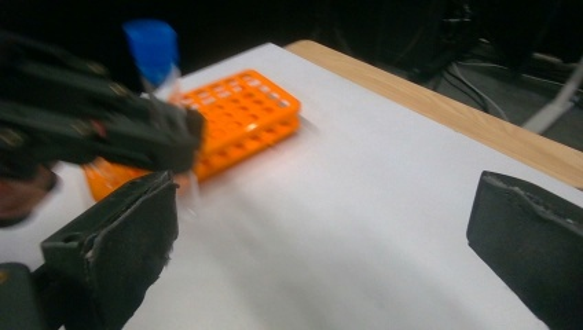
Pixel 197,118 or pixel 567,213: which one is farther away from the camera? Pixel 197,118.
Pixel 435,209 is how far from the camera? ~30.0 centimeters.
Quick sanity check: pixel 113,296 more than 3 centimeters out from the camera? Yes.
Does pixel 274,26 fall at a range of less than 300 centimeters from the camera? Yes.
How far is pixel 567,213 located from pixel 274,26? ~152.0 centimeters.
